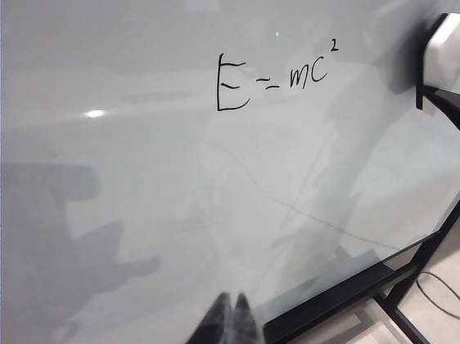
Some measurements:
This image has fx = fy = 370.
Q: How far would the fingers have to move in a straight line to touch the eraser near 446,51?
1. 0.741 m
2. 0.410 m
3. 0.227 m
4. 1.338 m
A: 2.
